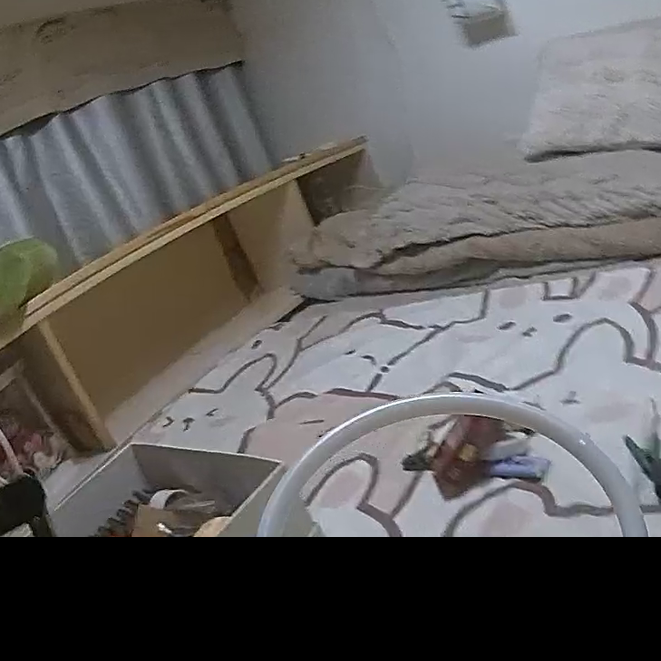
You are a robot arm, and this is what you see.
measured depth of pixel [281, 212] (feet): 4.5
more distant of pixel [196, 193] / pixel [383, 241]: pixel [196, 193]
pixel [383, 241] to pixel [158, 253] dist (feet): 1.8
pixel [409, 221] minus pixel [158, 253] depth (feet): -0.7
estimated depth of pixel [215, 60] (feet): 5.2
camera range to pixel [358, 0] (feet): 4.7
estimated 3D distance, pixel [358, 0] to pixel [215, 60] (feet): 1.5
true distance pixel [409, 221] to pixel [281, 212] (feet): 1.3
